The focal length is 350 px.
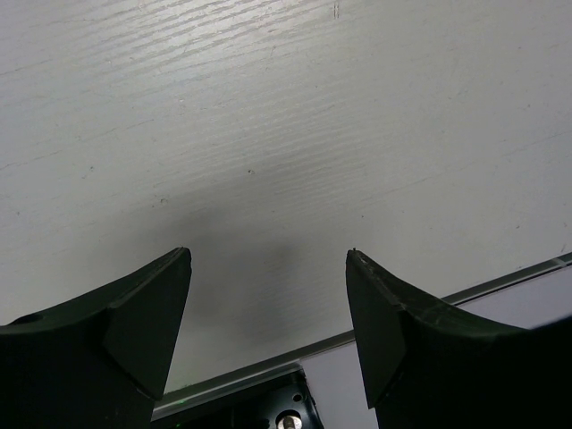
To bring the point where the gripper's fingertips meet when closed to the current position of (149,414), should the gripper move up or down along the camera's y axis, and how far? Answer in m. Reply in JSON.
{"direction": "down", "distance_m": 0.044}

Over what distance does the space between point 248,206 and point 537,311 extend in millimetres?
241

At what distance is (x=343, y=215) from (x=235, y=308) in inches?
3.73

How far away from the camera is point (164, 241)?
0.702 feet

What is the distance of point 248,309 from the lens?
237 mm

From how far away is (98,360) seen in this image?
76 millimetres

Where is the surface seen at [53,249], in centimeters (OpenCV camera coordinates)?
(-13.4, 1.9, 20.6)

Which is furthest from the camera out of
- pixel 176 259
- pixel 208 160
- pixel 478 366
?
pixel 208 160

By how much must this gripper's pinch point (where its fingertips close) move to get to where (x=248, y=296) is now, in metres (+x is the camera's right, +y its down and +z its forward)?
(-0.015, 0.035, 0.085)

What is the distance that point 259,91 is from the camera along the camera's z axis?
7.67 inches

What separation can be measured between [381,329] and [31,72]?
203 millimetres

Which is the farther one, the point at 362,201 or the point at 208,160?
the point at 362,201

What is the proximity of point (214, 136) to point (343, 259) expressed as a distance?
0.12 meters

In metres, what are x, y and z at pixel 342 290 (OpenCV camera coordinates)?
(0.044, 0.050, 0.243)

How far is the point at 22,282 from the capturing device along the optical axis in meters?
0.21

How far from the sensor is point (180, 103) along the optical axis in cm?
19.1

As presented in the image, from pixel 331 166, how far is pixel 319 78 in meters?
0.05

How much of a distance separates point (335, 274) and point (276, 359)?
77 mm

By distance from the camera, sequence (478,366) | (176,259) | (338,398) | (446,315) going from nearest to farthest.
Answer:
(478,366), (446,315), (176,259), (338,398)

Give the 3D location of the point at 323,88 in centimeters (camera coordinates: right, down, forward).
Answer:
(2.5, -7.3, 19.9)

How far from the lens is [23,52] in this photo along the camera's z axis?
17.3 cm

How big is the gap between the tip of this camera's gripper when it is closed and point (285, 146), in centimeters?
8.2

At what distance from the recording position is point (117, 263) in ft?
0.70

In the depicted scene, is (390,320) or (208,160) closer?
(390,320)

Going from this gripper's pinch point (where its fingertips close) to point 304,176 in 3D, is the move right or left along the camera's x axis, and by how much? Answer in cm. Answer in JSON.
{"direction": "right", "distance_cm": 2.1}

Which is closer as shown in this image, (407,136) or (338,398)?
(407,136)

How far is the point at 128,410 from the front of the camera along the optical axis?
0.09 meters
